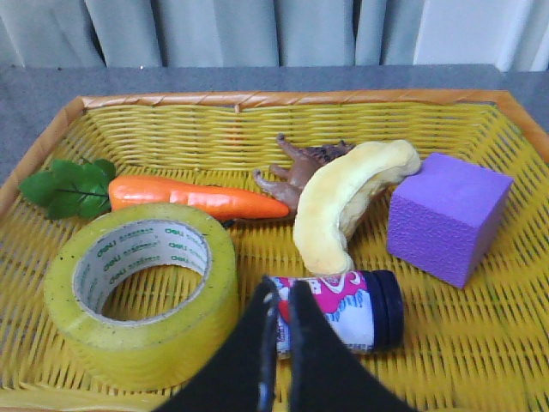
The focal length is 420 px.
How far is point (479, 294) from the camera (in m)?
0.294
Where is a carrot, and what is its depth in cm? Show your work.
Position in the image: (226, 203)
Edges: (108, 190), (287, 207)
Span in pixels = √((287 − 108)² + (207 − 190)²) = 180 px
Actual span ≈ 14.1 cm
Distance from the camera = focal length × actual span ÷ span in pixels = 420 × 14.1 ÷ 180 = 32.9 cm
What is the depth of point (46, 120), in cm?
48.5
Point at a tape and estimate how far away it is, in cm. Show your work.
Position in the image: (149, 354)
Edges: (45, 304), (236, 291)
Span in pixels = √((236 − 45)² + (304 − 291)²) = 191 px
Actual span ≈ 10.6 cm
Distance from the camera = focal length × actual span ÷ span in pixels = 420 × 10.6 ÷ 191 = 23.3 cm
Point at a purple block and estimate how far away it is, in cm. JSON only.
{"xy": [447, 208], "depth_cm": 27.2}
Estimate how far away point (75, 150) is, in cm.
36.1
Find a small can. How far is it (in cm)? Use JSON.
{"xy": [358, 302], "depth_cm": 23.9}
